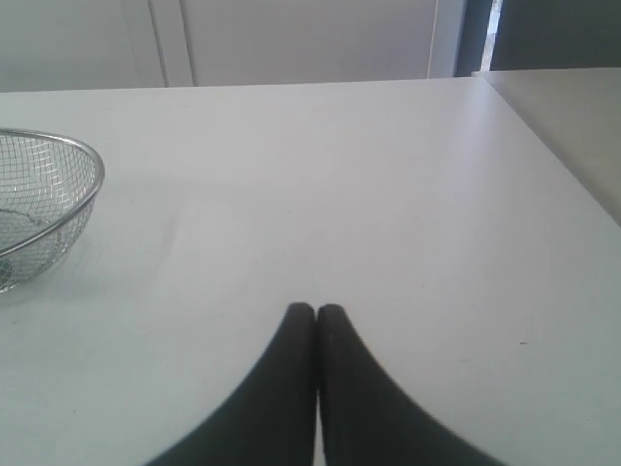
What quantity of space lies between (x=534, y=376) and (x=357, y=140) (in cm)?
33.6

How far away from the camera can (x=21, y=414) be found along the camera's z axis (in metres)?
0.289

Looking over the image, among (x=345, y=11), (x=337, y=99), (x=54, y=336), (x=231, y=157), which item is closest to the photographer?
(x=54, y=336)

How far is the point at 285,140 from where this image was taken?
56.9cm

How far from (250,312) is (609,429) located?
0.225 m

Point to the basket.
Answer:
(87, 189)

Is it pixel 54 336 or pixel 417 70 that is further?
pixel 417 70

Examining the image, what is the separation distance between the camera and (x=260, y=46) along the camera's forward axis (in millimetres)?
1085

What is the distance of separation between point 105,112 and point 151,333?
16.08 inches

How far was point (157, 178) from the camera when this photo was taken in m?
0.501

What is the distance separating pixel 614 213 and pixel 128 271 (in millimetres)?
423

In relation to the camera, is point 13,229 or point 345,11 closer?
point 13,229

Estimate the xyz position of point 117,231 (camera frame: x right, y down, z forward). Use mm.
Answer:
(-168, -2, 430)

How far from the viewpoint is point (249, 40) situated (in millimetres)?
1077

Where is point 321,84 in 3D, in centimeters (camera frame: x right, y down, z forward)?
(1.7, -21.8, 71.4)

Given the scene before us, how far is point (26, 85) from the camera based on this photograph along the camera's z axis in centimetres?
112.4

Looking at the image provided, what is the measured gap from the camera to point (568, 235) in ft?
1.364

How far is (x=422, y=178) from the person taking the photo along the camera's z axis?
49.5 cm
